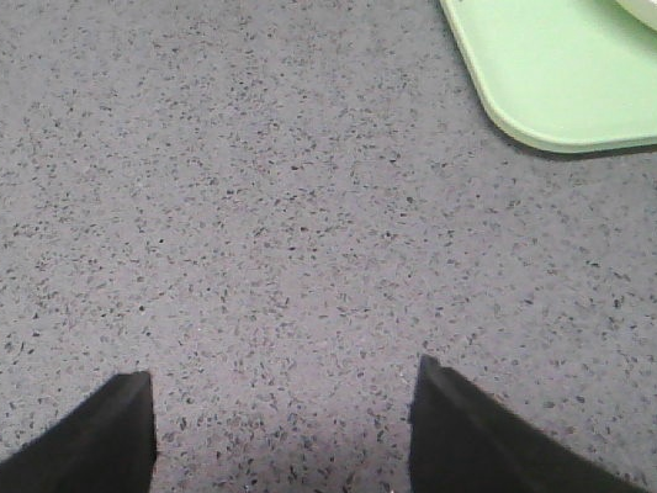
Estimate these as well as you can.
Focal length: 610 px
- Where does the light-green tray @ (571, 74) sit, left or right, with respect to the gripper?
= right
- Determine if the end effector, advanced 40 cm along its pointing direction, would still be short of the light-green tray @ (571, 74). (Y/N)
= N.
